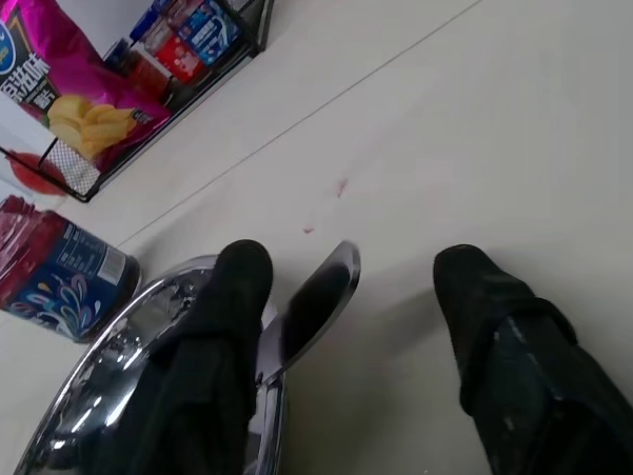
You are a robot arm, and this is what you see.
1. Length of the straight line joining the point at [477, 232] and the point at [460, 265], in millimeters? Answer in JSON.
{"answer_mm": 22}
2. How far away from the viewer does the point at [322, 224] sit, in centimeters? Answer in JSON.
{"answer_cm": 16.5}
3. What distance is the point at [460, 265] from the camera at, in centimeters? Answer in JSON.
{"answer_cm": 9.9}
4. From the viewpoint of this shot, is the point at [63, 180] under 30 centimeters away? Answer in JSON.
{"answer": false}
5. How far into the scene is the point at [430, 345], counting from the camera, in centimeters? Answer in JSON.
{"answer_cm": 10.3}
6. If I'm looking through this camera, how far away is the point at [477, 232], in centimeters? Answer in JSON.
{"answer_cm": 11.6}
